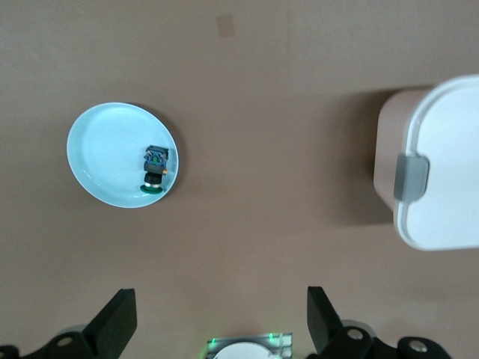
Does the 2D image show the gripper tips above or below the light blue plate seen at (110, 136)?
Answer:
below
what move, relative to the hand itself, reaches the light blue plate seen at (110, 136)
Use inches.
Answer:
8.4 inches left, 4.4 inches up, 13.3 inches forward
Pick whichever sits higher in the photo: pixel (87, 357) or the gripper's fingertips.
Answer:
the gripper's fingertips
